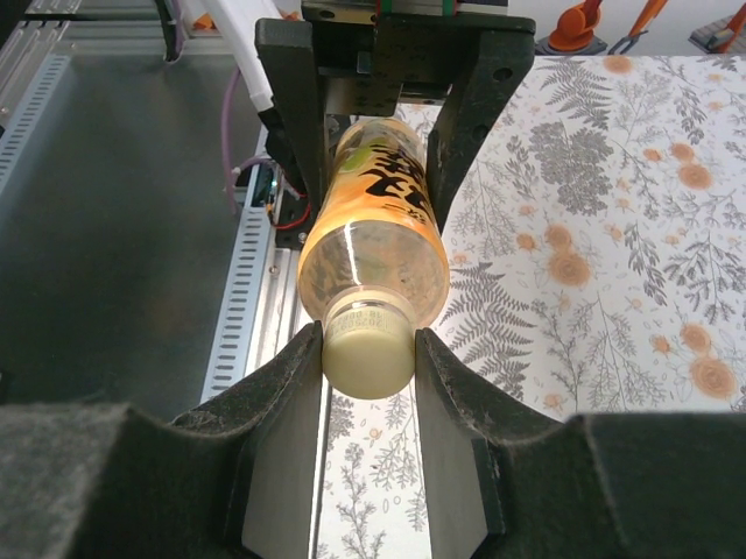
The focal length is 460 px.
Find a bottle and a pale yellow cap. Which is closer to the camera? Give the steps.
Bottle: pixel (374, 262), depth ≈ 16.4 cm
Pale yellow cap: pixel (368, 338), depth ≈ 13.4 cm
Depths: 13.4 < 16.4
Closer: pale yellow cap
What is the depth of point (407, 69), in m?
0.203
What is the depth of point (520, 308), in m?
0.497
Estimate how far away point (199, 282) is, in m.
0.530
